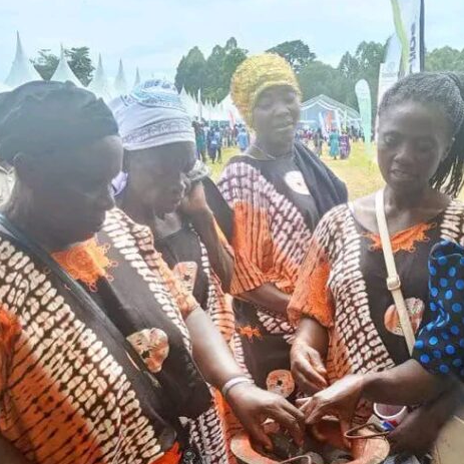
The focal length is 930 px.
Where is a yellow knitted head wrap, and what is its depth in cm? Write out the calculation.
Position in the image: (260, 80)
Edge pixels: (235, 102), (285, 60)
Size in pixels = √((285 − 235)² + (102 − 60)²) = 65 px
Real size ≈ 17.1 cm
Distance = focal length × real size ÷ size in pixels = 930 × 17.1 ÷ 65 = 244.7 cm
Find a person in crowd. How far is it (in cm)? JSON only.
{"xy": [70, 344], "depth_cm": 162.6}
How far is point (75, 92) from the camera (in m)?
1.615
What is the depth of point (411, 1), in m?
1.828
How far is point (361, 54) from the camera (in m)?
1.987
